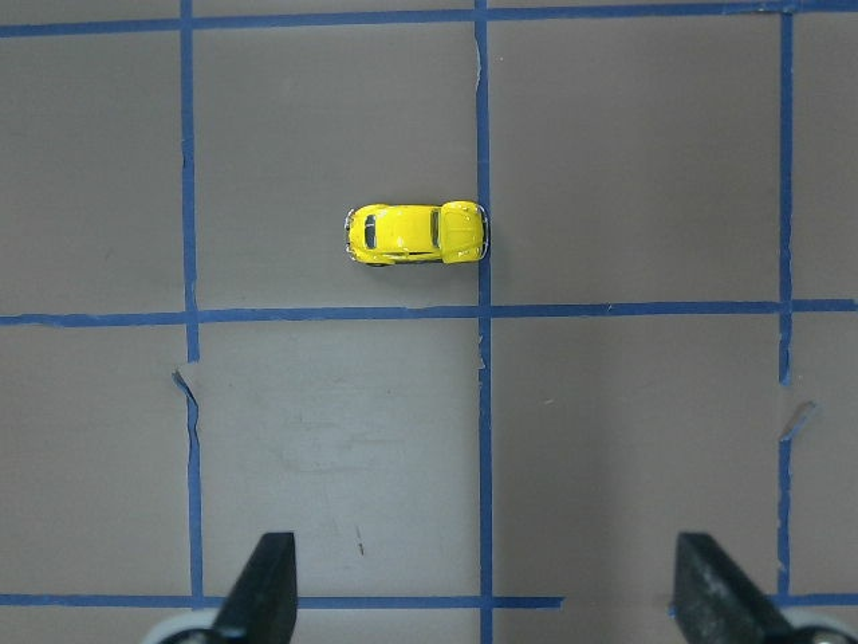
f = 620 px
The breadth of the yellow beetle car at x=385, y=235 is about 44 millimeters.
